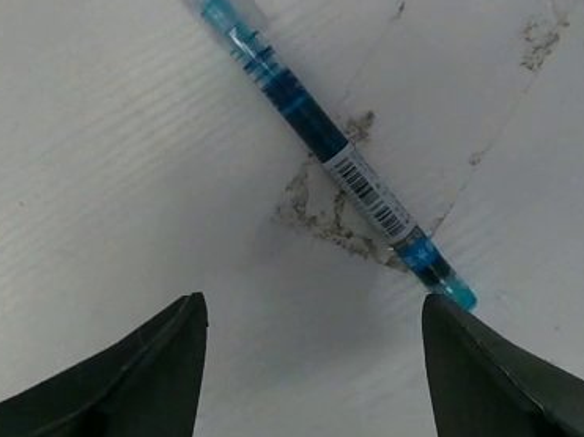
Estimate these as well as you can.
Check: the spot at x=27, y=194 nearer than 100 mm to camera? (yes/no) no
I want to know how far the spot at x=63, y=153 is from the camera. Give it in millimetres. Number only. 171
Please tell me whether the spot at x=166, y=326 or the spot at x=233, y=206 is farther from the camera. spot at x=233, y=206
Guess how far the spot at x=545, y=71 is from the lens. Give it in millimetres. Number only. 175
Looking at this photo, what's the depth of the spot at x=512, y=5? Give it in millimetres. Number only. 172
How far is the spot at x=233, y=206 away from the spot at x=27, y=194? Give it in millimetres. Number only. 56
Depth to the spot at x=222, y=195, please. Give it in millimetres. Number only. 176
